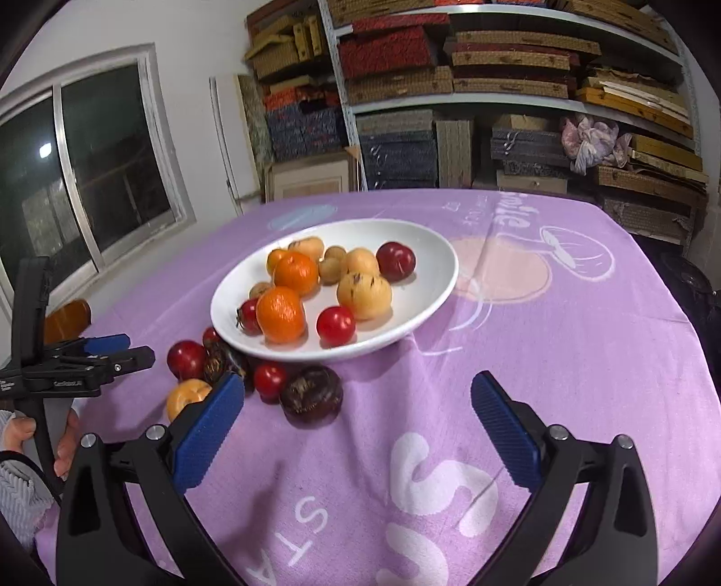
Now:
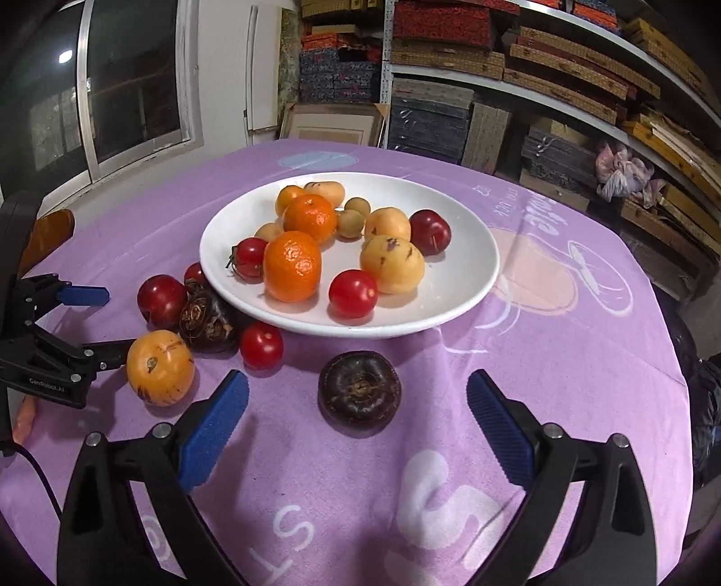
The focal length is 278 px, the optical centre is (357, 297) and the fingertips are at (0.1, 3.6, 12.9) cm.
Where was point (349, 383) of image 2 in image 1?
[340, 393]
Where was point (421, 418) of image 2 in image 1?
[401, 409]
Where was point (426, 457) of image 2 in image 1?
[407, 438]
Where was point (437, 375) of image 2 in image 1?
[412, 374]
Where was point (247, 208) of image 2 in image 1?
[245, 274]
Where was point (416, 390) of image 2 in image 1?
[395, 389]
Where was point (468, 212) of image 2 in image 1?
[430, 232]
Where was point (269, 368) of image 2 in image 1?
[279, 395]
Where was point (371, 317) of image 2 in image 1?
[355, 340]
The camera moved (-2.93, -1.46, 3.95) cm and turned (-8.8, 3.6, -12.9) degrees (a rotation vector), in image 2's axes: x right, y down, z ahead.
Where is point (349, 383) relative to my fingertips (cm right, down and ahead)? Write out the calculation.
Same point in image 1: (340, 393)
Lens distortion: small
With the camera's turn undone = (340, 393) rotated by (8.8, -3.6, 12.9) degrees = (308, 340)
Parallax in y = 340 - 383 = -43 px
Pixels from centre = 340 - 297 = 43 px
Depth = (focal length * move down - pixels from centre * move ahead) / parallax = (278 * (-1.46) - 43 * 3.95) / (-43) = (-405.88 - 169.85) / (-43) = -575.73 / (-43) = 13.4 cm
Right of the camera: about -0.4 cm
Down from the camera: about 4.3 cm
From the fingertips = (right, down, depth) - fingertips = (-0.4, 4.3, 13.4) - (0.1, 3.6, 12.9) = (-0.5, 0.7, 0.5) cm
If I closed now, would that point be between the fingertips? yes
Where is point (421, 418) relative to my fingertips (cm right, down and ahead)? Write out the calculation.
Same point in image 1: (401, 409)
Lens distortion: small
With the camera's turn undone = (401, 409) rotated by (8.8, -3.6, 12.9) degrees = (362, 366)
Parallax in x = 362 - 421 = -59 px
Pixels from centre = 362 - 357 = 5 px
Depth = (focal length * move right - pixels from centre * move ahead) / parallax = (278 * (-2.93) - 5 * 3.95) / (-59) = (-814.54 - 19.75) / (-59) = -834.29 / (-59) = 14.1 cm
Right of the camera: about 3.6 cm
Down from the camera: about 6.8 cm
From the fingertips = (right, down, depth) - fingertips = (3.6, 6.8, 14.1) - (0.1, 3.6, 12.9) = (3.5, 3.2, 1.2) cm
If I closed now, would that point be between the fingertips? no
